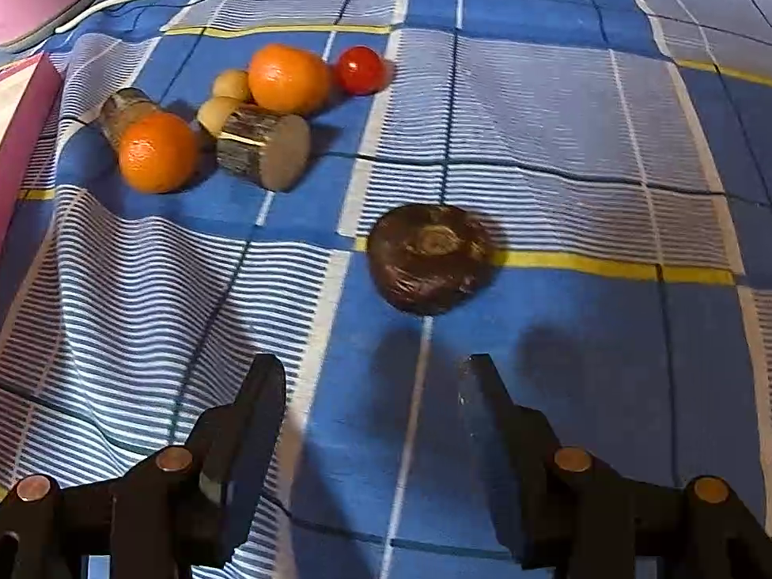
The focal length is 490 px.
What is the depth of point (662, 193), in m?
0.193
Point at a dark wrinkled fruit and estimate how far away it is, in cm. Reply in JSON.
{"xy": [428, 252], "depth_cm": 16.5}
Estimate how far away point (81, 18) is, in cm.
34.7
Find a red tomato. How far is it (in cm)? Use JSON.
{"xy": [362, 70], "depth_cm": 23.8}
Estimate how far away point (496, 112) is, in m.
0.230
